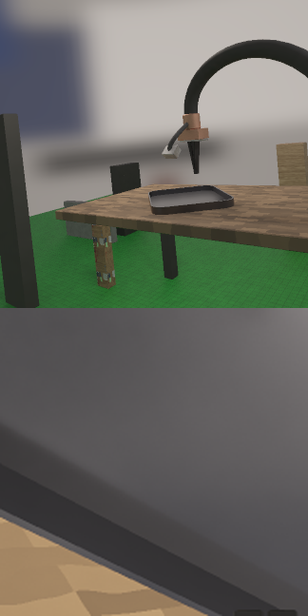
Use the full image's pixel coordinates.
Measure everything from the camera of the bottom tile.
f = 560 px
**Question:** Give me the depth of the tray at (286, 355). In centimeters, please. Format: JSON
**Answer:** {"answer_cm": 16.9}

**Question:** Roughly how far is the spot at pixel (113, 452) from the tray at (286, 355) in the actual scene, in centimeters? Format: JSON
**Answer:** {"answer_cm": 6.9}

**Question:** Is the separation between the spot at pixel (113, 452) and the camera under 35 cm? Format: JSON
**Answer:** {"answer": true}

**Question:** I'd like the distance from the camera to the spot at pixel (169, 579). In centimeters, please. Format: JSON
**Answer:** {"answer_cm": 22.2}

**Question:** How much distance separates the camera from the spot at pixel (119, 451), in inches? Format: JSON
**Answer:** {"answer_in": 7.9}

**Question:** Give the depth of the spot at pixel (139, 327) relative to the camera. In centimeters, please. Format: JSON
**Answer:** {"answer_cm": 17.0}

